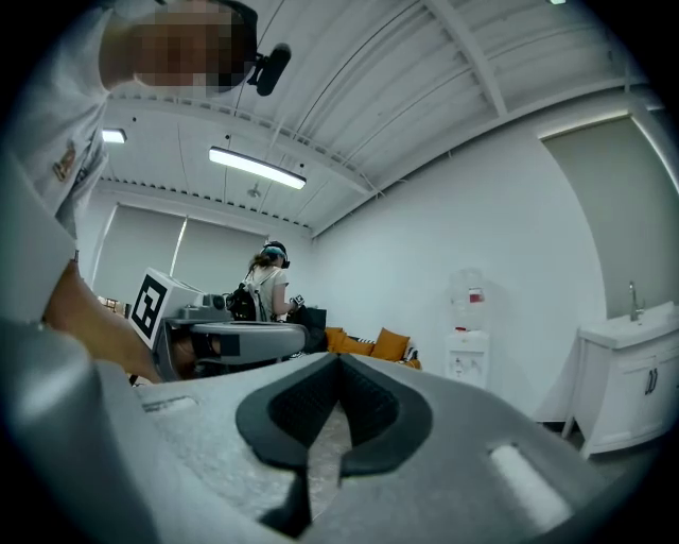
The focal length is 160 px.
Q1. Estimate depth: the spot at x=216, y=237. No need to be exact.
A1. Around 276 cm

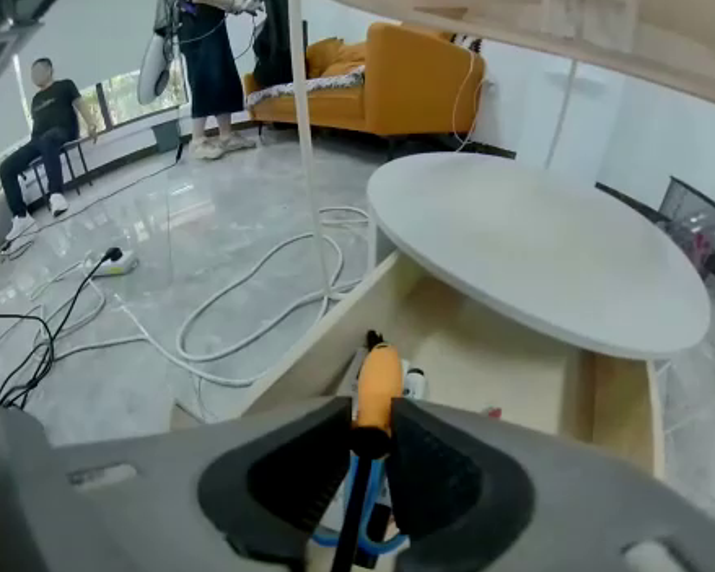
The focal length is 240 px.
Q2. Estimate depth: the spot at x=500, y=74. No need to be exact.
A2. Around 83 cm

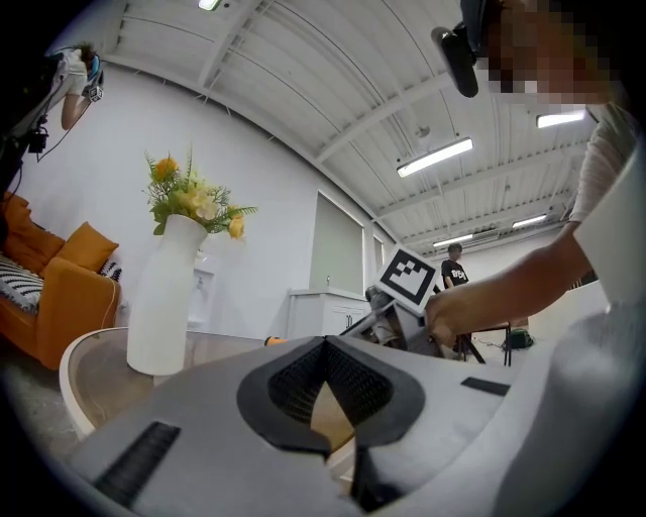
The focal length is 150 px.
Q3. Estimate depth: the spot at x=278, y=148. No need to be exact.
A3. Around 187 cm

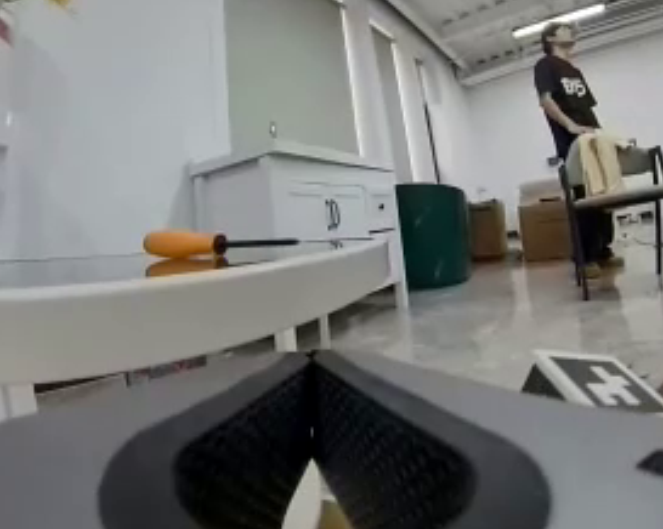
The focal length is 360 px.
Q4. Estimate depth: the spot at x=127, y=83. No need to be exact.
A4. Around 126 cm

